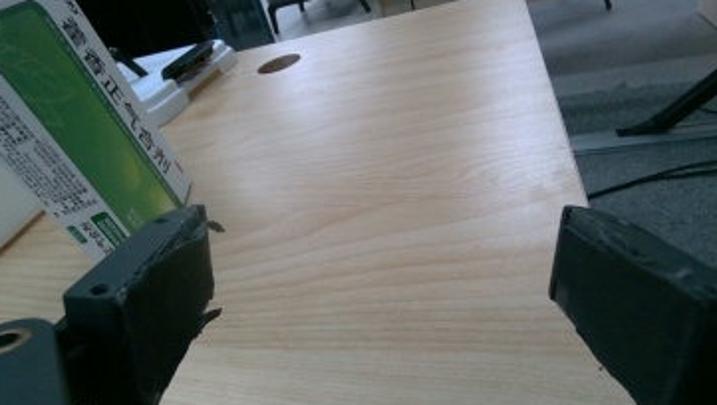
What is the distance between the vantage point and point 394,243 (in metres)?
0.196

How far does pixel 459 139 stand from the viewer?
0.820 ft

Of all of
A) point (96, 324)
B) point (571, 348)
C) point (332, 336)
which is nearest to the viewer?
point (96, 324)

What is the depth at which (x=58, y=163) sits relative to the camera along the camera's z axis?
0.604 ft

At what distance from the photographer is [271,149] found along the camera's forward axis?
0.995 feet

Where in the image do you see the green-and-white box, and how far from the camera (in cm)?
(54, 116), 18.3 cm

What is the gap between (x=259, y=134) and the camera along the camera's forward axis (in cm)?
33.1

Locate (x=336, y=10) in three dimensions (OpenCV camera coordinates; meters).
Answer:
(-0.120, -1.047, 2.353)

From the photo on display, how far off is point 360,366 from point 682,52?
6.084 ft

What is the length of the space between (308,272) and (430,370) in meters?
0.073

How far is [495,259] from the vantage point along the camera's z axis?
17.4 cm

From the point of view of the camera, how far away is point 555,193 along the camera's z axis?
0.637 feet

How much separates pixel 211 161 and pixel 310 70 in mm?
155

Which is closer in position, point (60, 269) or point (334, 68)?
point (60, 269)

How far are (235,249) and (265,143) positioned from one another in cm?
11.2

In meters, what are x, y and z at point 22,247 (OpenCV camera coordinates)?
(-0.231, 0.031, 0.289)

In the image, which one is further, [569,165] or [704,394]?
[569,165]

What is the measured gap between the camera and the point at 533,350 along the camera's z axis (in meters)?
0.140
